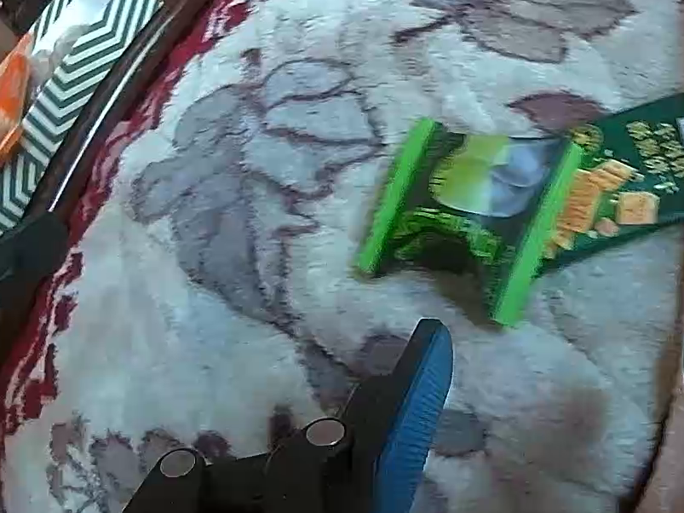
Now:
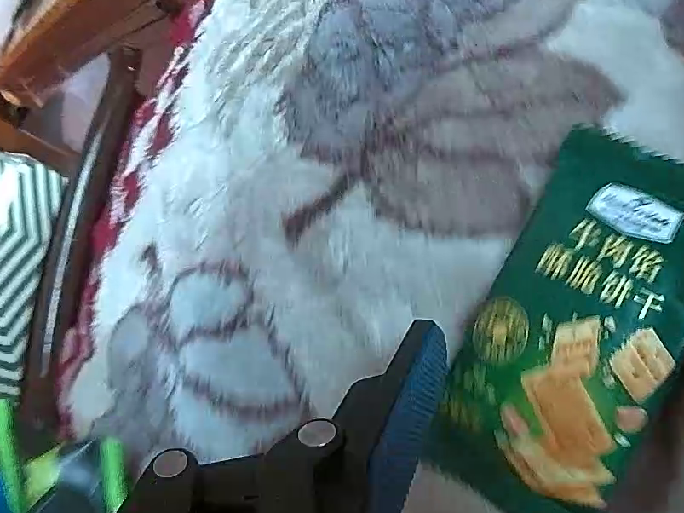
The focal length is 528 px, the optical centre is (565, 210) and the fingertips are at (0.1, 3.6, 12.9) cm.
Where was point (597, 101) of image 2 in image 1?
[620, 11]
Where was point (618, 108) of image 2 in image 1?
[632, 16]
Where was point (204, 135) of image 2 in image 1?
out of view
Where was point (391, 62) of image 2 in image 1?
out of view
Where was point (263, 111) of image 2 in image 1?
out of view
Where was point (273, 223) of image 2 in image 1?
[382, 36]
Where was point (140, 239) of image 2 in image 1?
[241, 45]
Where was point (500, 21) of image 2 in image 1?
out of view
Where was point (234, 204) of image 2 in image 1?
[347, 25]
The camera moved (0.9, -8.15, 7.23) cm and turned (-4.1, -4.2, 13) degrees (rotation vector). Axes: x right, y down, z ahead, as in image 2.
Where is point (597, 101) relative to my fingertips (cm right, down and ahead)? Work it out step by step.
Match in image 1: (620, 11)
Lens distortion: too large to triangulate
Estimated depth ≈ 14.9 cm
Right of the camera = (x − centre x) × depth ÷ focal length = (597 − 565) × 14.9 ÷ 528 = 0.9 cm
Down from the camera = (y − centre y) × depth ÷ focal length = (101 − 210) × 14.9 ÷ 528 = -3.1 cm
From the fingertips = (right, down, depth) − fingertips = (0.9, -3.1, 14.9) − (0.1, 3.6, 12.9) = (0.8, -6.7, 2.0) cm
Would closing now pinch that exact spot? no
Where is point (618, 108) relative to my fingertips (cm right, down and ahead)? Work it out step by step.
Match in image 1: (632, 16)
Lens distortion: too large to triangulate
Estimated depth ≈ 14.6 cm
Right of the camera = (x − centre x) × depth ÷ focal length = (618 − 565) × 14.6 ÷ 528 = 1.5 cm
Down from the camera = (y − centre y) × depth ÷ focal length = (108 − 210) × 14.6 ÷ 528 = -2.8 cm
From the fingertips = (right, down, depth) − fingertips = (1.5, -2.8, 14.6) − (0.1, 3.6, 12.9) = (1.4, -6.4, 1.7) cm
Would closing now pinch that exact spot? no
